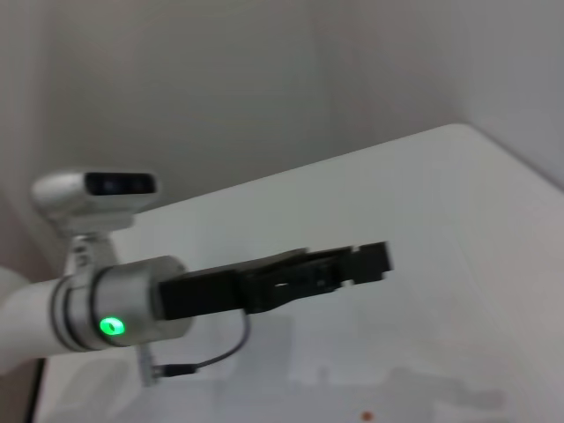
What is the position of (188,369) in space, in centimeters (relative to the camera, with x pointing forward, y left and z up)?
(35.7, 6.6, -10.4)

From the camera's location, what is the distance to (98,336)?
1.160 ft

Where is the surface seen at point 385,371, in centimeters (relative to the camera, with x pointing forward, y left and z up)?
(45.3, -8.2, -13.4)

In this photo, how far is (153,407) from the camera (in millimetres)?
476

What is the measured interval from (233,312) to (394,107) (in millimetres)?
563

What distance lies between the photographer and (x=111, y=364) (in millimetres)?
532

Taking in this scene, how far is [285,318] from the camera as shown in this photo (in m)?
0.528

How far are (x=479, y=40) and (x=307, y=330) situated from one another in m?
0.411

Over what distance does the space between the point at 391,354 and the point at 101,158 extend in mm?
691

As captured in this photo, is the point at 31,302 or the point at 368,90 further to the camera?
the point at 368,90

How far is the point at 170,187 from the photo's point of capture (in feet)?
3.349

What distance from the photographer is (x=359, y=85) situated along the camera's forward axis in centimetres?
97.0

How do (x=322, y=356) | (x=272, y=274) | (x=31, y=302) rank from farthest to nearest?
(x=322, y=356)
(x=31, y=302)
(x=272, y=274)

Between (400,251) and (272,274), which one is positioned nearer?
(272,274)

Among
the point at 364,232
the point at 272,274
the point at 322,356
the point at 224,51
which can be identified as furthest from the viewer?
the point at 224,51

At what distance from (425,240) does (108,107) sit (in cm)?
60.0

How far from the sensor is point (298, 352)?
49.1 centimetres

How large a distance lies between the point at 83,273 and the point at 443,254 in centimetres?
35.6

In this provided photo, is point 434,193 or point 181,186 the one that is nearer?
point 434,193

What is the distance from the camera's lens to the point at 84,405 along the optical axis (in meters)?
0.497

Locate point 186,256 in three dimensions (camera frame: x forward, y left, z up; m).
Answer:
(0.653, 0.124, -0.053)

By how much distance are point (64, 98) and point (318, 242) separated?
1.792 feet

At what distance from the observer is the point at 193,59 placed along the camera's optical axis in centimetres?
90.3
